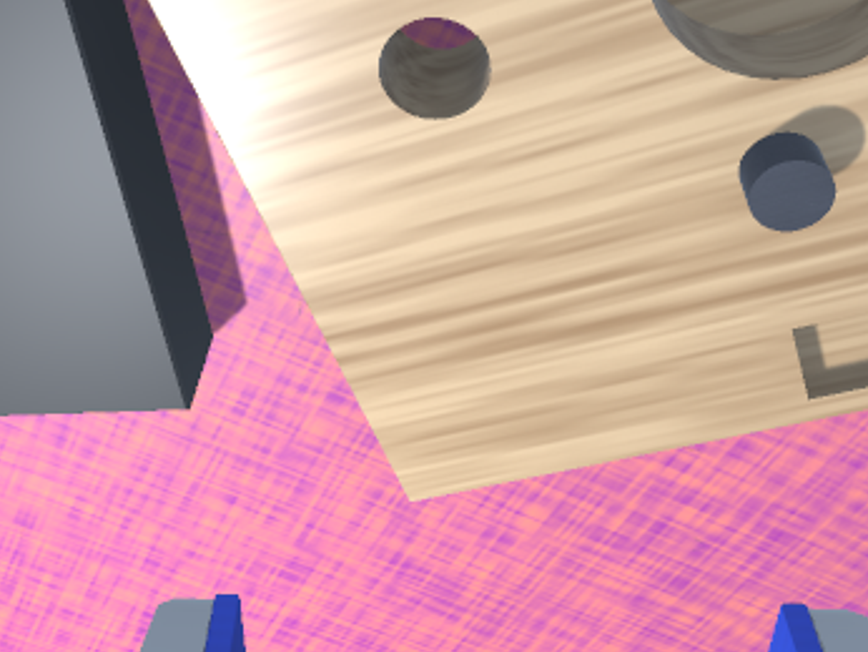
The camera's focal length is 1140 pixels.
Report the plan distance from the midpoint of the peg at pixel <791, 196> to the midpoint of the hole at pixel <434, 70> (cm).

7.1

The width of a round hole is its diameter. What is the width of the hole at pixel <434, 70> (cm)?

2.2

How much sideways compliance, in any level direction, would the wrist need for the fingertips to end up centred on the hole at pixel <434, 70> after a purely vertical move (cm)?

1.3

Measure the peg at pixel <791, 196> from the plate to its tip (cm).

1.1

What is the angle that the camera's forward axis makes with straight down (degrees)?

39

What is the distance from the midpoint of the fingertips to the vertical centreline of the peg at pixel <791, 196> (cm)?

5.9

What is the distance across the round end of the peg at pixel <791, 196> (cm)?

1.6

